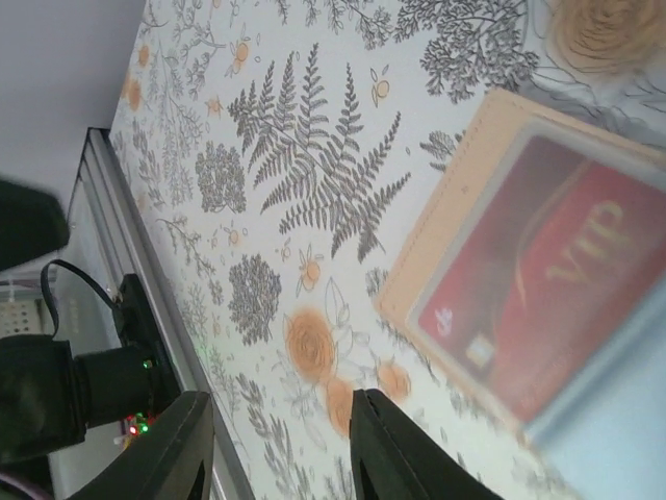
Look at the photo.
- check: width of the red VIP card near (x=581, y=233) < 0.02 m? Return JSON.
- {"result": false}
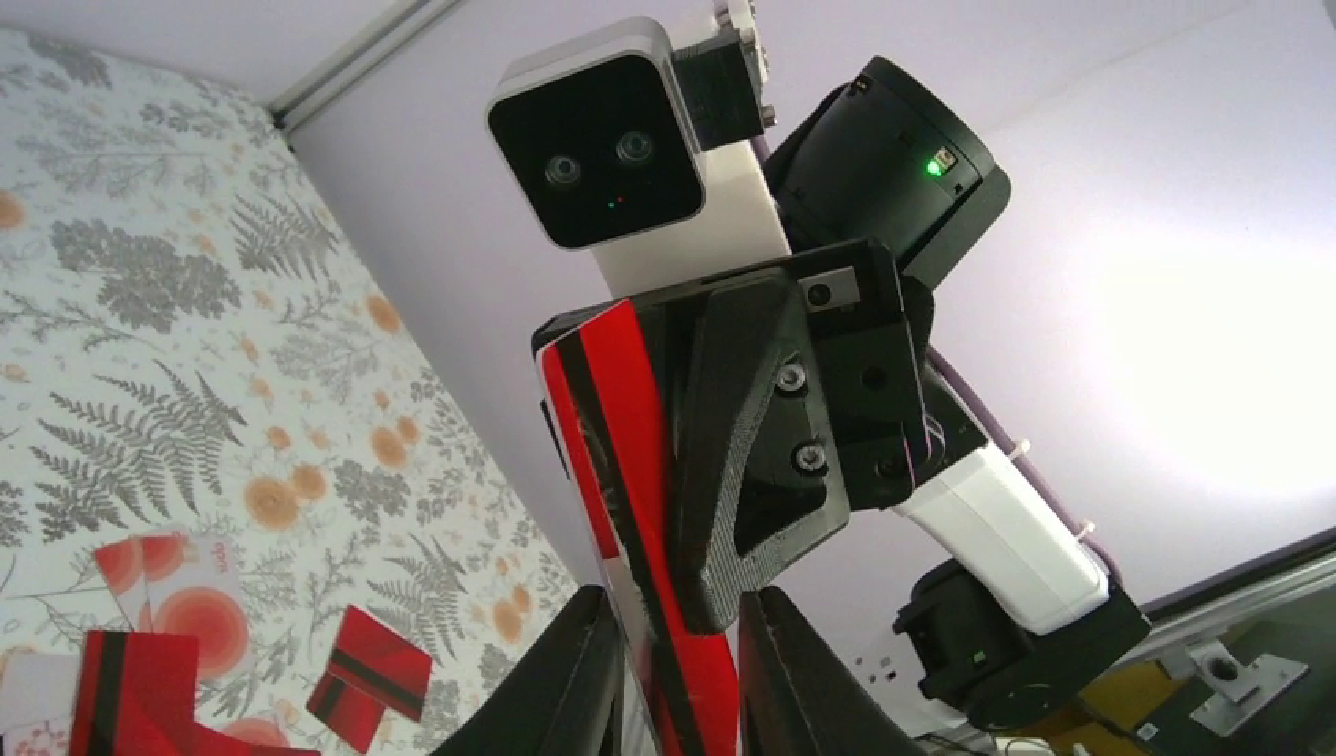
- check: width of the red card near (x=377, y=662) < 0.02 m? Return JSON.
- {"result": false}
